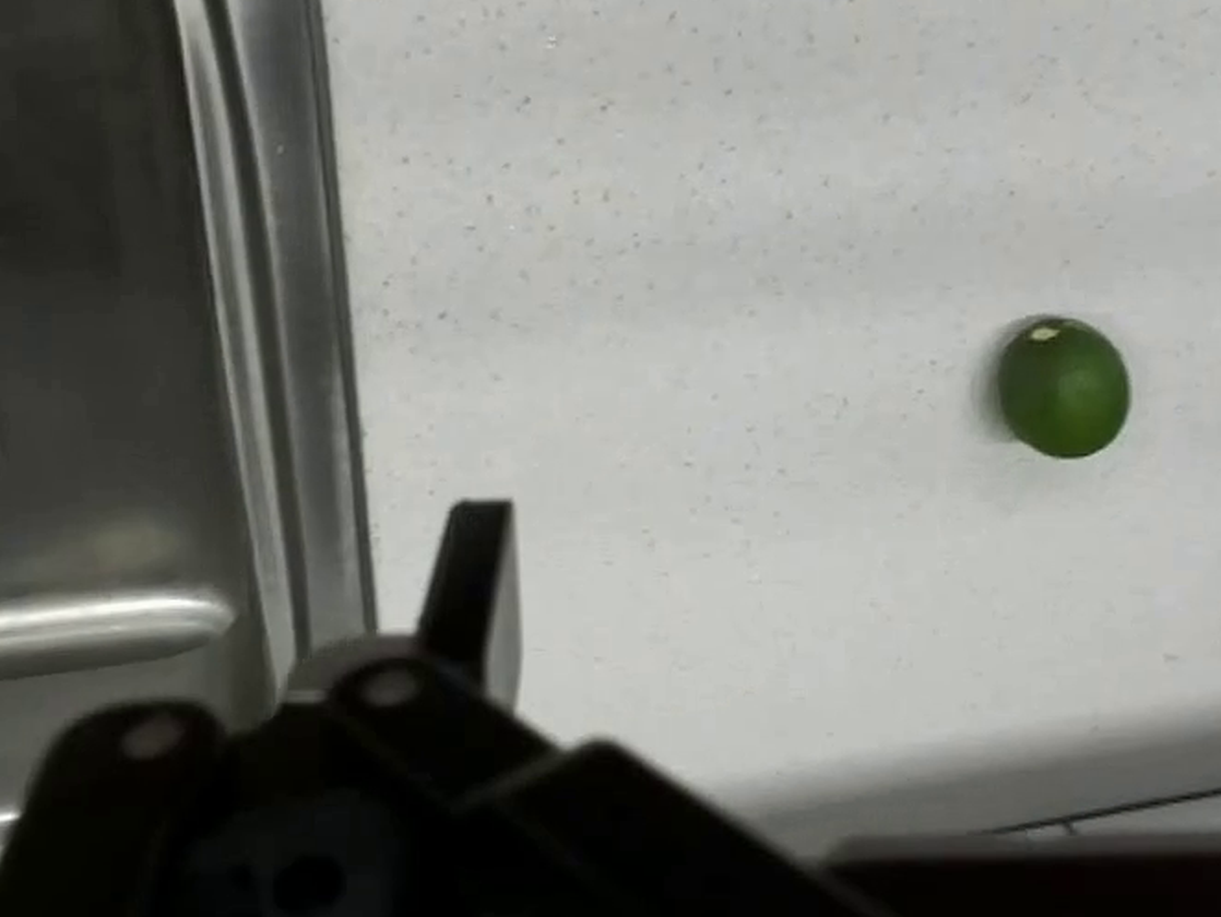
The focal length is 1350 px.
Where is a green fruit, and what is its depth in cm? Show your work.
Pixel: (1066, 386)
Endpoints: (989, 387), (1131, 387)
Size in the image = 1131 - 989 = 142 px
Physical size ≈ 6.1 cm
Depth = focal length · physical size / size in the image = 1350 · 6.1 / 142 = 58.0 cm
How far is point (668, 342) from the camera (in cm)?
58.3
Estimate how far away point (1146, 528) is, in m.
0.701
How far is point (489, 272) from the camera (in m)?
0.547
